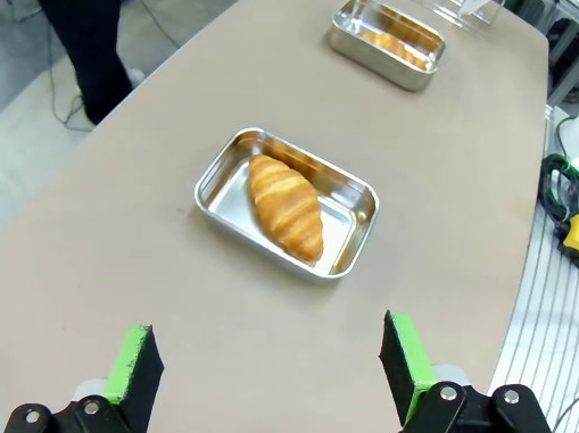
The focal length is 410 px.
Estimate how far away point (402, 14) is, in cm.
62.2
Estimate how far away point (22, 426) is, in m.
0.083
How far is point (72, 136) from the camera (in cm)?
157.2
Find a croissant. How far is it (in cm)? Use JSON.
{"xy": [288, 209], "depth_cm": 44.8}
